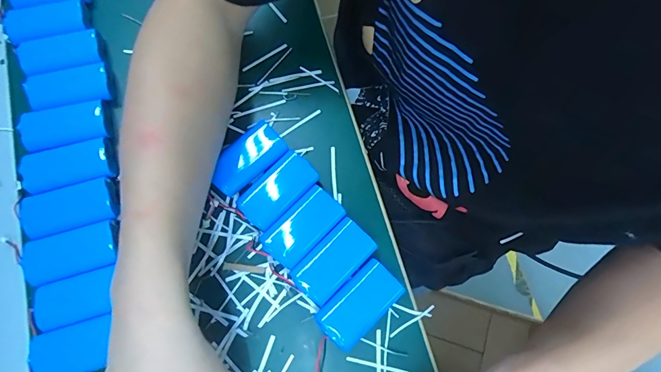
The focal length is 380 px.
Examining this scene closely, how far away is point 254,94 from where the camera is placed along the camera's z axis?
361 millimetres

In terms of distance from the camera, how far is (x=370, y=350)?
0.31m

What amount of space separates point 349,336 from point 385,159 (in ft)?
0.62

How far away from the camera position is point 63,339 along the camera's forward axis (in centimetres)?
28.6

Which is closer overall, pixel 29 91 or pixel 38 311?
pixel 38 311

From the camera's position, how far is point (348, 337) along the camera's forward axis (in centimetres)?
29.1

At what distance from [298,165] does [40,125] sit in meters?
0.23

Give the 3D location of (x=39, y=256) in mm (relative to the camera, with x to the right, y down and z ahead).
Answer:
(-232, 56, 303)

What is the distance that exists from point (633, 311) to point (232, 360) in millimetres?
315

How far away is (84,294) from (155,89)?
0.17 metres

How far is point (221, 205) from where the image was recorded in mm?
327

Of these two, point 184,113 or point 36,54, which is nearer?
point 184,113

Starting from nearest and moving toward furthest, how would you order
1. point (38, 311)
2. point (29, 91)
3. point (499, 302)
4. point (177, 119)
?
1. point (177, 119)
2. point (38, 311)
3. point (29, 91)
4. point (499, 302)

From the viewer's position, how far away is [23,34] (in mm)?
357

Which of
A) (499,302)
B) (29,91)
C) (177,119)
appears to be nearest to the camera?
(177,119)

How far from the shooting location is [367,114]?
0.44 meters

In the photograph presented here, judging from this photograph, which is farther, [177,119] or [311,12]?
[311,12]

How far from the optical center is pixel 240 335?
0.994ft

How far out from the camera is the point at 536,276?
3.353 ft

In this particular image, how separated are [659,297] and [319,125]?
0.31 m

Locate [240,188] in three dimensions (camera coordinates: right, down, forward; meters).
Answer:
(-0.077, 0.002, 0.326)

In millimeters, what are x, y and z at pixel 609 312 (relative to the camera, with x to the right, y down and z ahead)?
(220, 100, 303)

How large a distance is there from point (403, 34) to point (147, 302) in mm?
246
